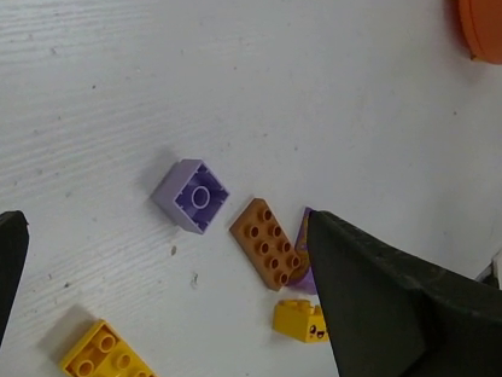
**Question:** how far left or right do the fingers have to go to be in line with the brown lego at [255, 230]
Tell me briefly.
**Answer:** Approximately 5.6 centimeters to the right.

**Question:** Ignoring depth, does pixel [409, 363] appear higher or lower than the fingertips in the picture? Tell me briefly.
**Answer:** Pixel [409, 363] is lower in the picture.

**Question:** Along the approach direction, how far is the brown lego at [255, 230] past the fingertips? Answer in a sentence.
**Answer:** It's 8.9 centimeters.

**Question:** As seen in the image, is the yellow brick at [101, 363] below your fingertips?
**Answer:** Yes.

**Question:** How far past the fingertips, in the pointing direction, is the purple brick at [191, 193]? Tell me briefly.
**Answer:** Approx. 7.9 centimeters.

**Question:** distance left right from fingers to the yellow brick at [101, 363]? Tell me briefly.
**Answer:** 3.6 centimeters to the left.

